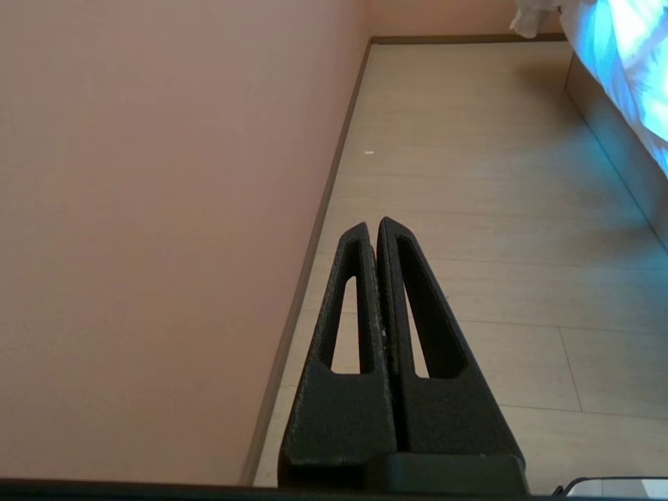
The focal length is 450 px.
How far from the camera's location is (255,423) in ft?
2.55

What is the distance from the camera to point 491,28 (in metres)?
2.25

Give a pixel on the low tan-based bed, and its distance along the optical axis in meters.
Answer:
(653, 202), 1.160 meters

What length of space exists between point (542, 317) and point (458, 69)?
1428 mm

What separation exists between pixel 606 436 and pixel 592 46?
39.37 inches

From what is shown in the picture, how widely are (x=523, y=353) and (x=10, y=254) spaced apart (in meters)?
0.89

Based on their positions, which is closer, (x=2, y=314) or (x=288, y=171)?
(x=2, y=314)

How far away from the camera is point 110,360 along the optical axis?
0.39 meters

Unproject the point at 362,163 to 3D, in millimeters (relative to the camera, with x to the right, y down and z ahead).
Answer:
(99, -281, 1476)

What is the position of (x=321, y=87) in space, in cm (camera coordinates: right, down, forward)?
(-2.9, -43.3, 120.4)

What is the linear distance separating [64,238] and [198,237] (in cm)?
21.8

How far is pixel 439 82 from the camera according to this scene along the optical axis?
192.5 centimetres

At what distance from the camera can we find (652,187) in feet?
3.83

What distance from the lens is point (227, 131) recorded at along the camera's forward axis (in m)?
0.61

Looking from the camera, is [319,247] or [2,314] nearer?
[2,314]

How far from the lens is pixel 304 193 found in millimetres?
1071

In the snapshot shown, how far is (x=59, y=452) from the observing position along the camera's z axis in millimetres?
328

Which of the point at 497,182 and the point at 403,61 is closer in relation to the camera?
the point at 497,182
